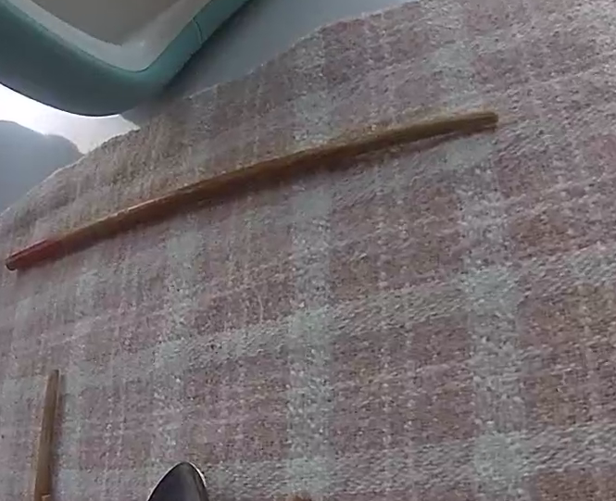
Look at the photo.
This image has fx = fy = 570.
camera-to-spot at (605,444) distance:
99 mm.
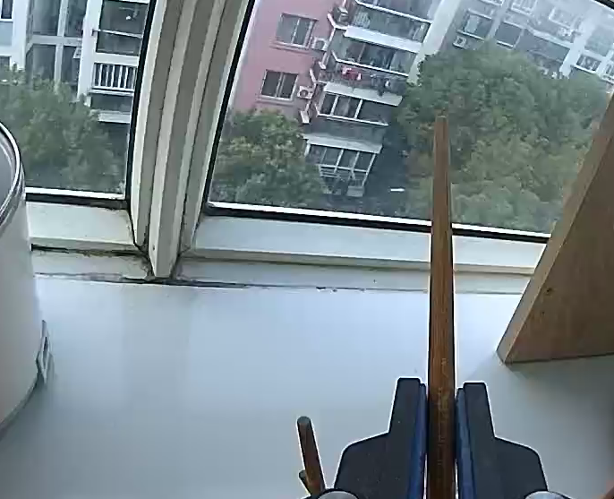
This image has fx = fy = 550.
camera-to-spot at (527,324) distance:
452 mm.
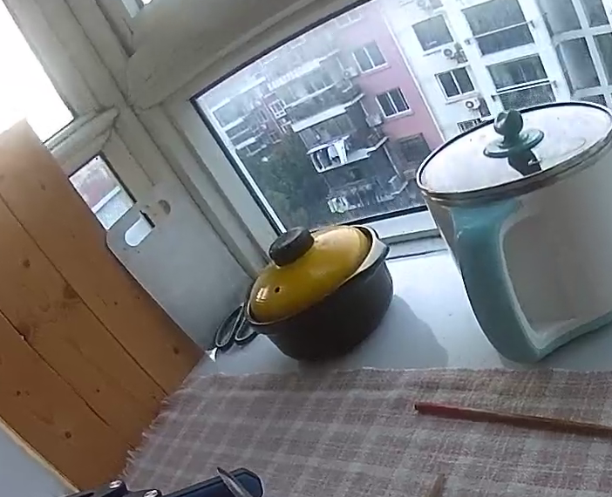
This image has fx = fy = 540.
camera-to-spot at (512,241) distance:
347 mm.
